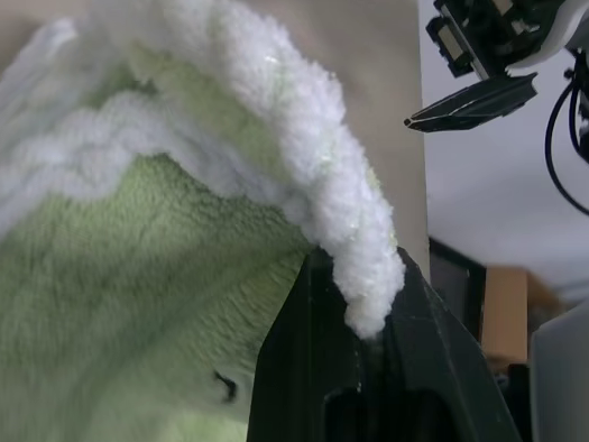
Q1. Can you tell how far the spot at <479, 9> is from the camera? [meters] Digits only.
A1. 0.211

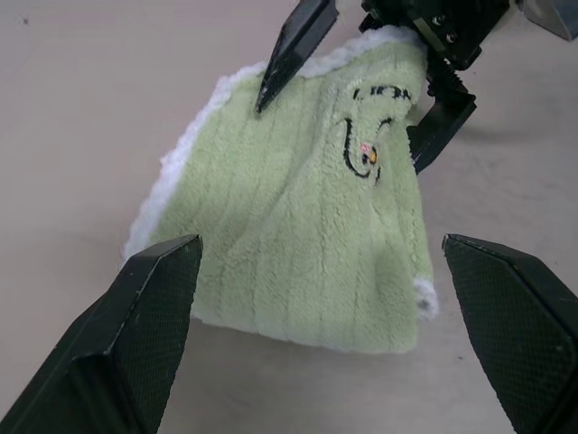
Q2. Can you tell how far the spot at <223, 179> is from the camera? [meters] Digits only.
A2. 0.146

